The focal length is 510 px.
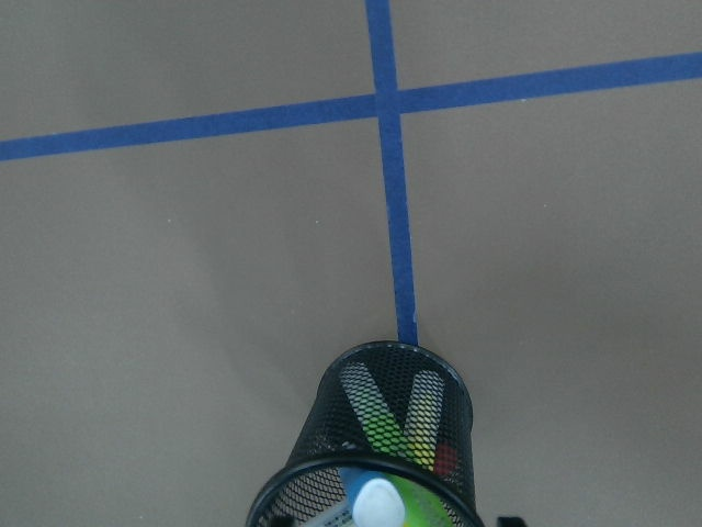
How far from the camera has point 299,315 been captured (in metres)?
0.27

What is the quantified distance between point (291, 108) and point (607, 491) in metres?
0.25

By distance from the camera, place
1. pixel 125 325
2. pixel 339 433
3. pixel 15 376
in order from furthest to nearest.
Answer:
pixel 15 376, pixel 125 325, pixel 339 433

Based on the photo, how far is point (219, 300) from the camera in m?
0.27

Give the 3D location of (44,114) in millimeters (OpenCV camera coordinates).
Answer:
(-157, -75, 258)

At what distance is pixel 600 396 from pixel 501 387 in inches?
1.87

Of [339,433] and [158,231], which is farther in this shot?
[158,231]

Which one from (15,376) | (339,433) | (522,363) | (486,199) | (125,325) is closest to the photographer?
(339,433)

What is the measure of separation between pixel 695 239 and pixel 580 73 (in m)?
0.09

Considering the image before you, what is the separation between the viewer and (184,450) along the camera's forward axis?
30.5cm

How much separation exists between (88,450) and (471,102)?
0.30m

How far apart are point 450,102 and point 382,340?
0.396 feet

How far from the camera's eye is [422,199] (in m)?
0.24

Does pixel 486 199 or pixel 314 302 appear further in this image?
pixel 314 302

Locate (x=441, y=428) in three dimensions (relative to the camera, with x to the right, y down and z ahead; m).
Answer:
(0.038, 0.071, 0.214)

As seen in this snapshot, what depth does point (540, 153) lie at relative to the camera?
0.730ft

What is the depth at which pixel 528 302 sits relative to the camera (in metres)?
0.24

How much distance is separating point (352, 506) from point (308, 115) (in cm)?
16.5

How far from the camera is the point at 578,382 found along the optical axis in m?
0.25

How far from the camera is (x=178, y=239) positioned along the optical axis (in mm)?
265

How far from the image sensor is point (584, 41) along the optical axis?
0.21 meters

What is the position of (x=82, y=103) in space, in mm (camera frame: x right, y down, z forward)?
(-134, -79, 252)

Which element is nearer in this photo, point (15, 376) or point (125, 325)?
point (125, 325)
